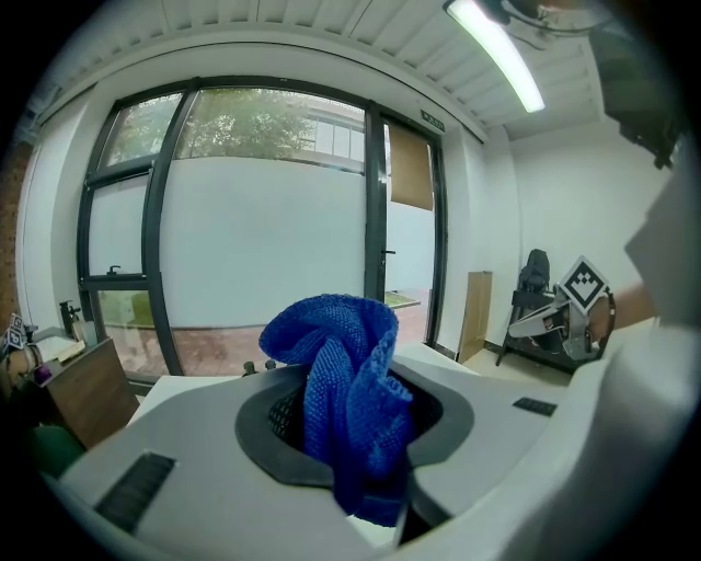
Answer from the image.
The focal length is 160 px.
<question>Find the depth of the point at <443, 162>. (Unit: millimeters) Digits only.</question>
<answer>1496</answer>
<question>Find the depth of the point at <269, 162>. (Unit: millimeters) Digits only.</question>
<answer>949</answer>
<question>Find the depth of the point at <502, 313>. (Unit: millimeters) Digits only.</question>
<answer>1528</answer>
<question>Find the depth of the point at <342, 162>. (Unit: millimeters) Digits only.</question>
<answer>1164</answer>
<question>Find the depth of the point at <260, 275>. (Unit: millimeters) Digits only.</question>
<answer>1029</answer>
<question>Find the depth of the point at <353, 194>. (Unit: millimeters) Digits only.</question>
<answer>1236</answer>
